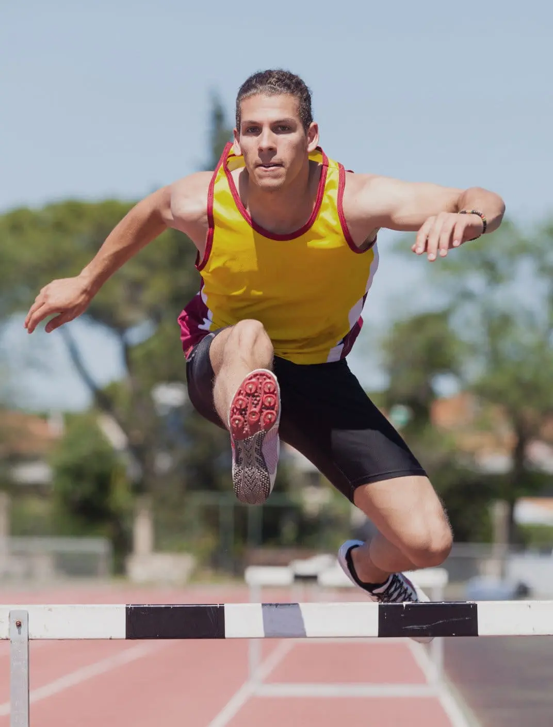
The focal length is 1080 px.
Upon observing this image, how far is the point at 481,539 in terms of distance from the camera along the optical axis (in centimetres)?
3809

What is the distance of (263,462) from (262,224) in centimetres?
91

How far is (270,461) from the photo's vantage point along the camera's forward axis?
3.57 meters

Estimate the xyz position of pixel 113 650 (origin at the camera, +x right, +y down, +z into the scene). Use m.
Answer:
(-1.70, 3.00, 11.26)

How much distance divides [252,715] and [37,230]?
3724 centimetres

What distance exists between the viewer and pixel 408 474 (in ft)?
13.5

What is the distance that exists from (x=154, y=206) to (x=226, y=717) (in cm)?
355

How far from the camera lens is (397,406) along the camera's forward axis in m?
39.5

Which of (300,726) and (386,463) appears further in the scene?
(300,726)

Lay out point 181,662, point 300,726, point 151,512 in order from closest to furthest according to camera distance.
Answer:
1. point 300,726
2. point 181,662
3. point 151,512

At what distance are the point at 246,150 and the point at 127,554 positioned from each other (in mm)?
33510

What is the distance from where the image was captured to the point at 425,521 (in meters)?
4.01

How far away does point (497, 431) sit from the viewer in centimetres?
3919

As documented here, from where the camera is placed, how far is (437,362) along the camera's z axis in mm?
39875

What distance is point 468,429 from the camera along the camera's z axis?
39.2m

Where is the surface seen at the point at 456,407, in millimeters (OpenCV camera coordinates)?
(10255, 2531, 61531)

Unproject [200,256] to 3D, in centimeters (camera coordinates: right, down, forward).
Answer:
(-29, -40, 407)

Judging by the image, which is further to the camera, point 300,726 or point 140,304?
point 140,304

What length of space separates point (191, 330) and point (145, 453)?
31.9 m

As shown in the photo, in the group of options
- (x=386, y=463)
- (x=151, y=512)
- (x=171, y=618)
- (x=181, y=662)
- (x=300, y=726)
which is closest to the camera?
(x=171, y=618)

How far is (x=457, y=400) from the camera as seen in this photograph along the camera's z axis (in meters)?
61.8

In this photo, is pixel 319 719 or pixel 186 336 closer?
pixel 186 336

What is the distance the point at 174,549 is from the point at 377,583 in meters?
29.6
